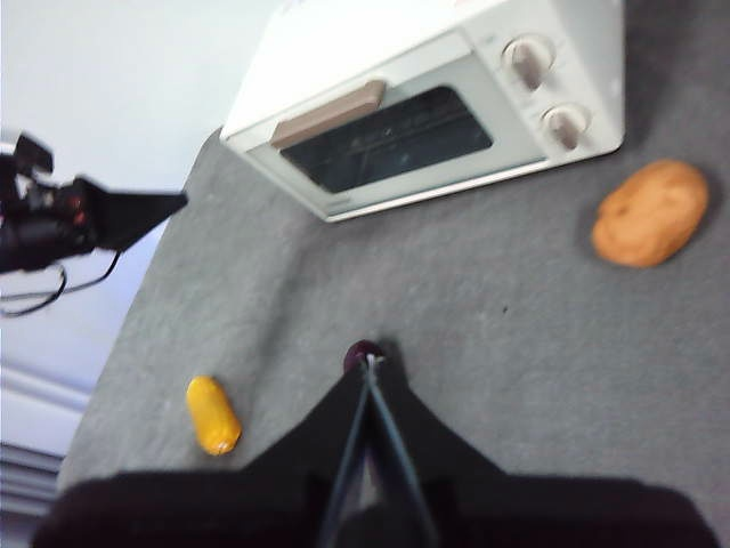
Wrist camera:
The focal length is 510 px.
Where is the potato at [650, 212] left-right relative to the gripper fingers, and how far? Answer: Right 8.0 in.
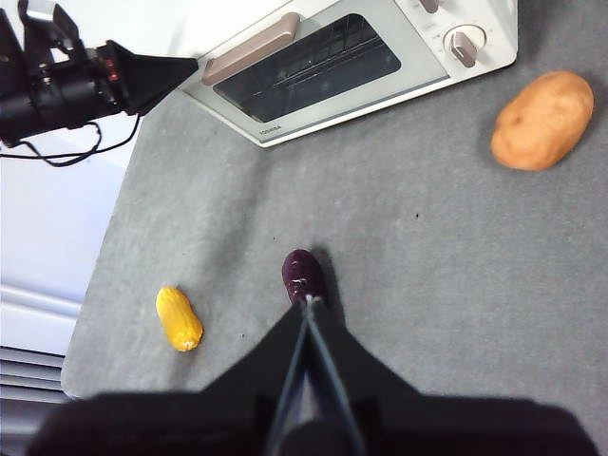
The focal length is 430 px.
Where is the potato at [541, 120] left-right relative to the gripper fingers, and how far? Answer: Right 7.4 in.
